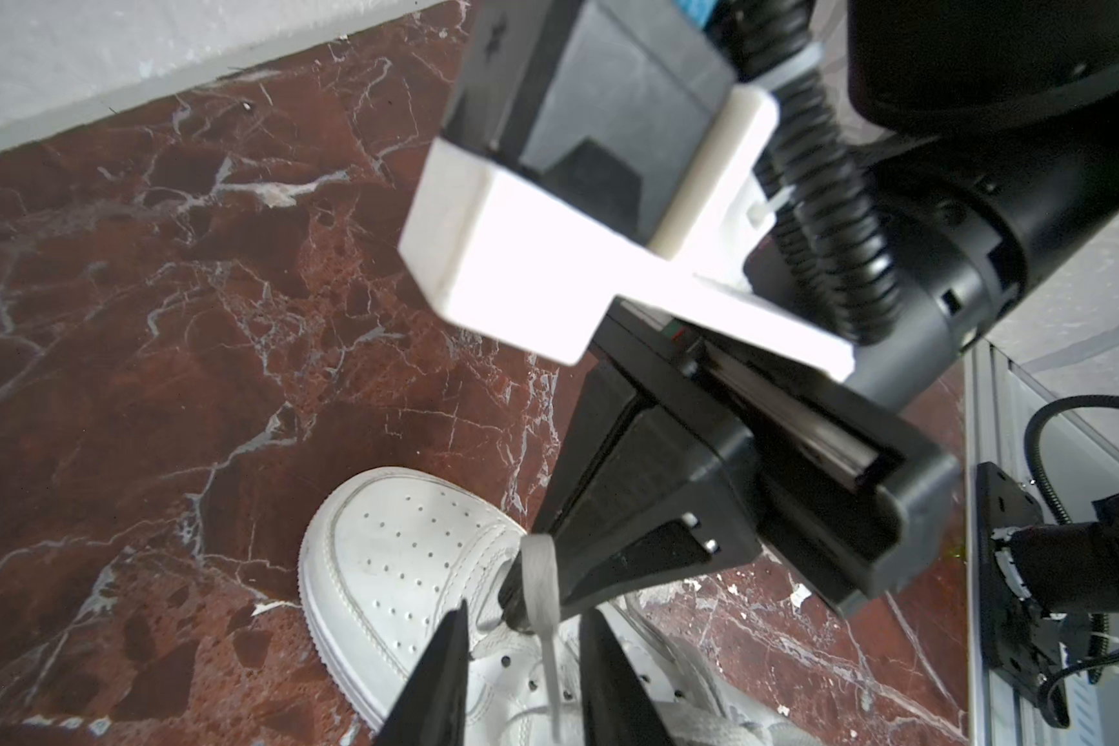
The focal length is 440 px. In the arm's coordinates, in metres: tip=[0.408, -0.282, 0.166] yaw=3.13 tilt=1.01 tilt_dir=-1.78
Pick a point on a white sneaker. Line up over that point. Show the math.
White sneaker: pixel (408, 546)
Going straight down, the gripper lands at: (431, 644)
Error right in the picture ~ -0.019 m
Error up in the picture ~ 0.033 m
Picture right, in the arm's axes = (cos(yaw), sin(yaw)) = (cos(3.13), sin(3.13)) = (-1.000, 0.012)
Picture up, in the arm's axes = (-sin(yaw), cos(yaw)) = (-0.012, -1.000)
Move = error right * picture right + error up * picture up = -0.019 * (-1.000, 0.012) + 0.033 * (-0.012, -1.000) = (0.019, -0.033) m
Goal = tip + move = (0.408, -0.282) + (0.019, -0.033) = (0.427, -0.315) m
Length of the move = sqrt(0.019**2 + (-0.033)**2) = 0.038 m
Already lined up (within 0.02 m)? 0.038 >= 0.02, so no
